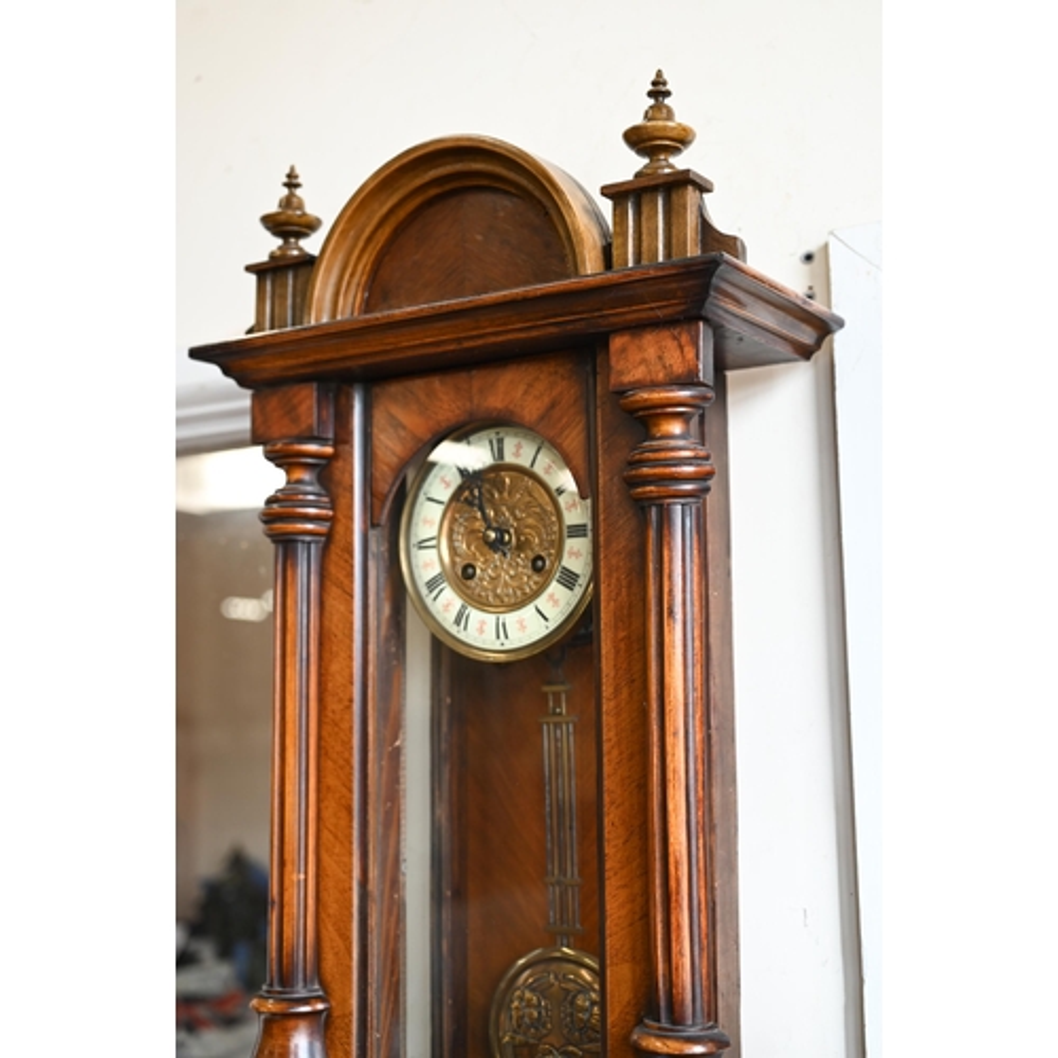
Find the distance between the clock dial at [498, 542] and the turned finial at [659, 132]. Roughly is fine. Close to 0.31 m.
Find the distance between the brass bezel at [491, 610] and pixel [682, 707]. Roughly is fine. Close to 0.19 m.
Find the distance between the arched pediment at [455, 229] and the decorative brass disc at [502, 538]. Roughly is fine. Close to 0.22 m.
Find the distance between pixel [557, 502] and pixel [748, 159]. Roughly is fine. Close to 0.33 m.
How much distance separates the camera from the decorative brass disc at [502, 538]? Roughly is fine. Roughly 1.54 m from the viewpoint.
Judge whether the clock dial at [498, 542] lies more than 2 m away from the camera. No
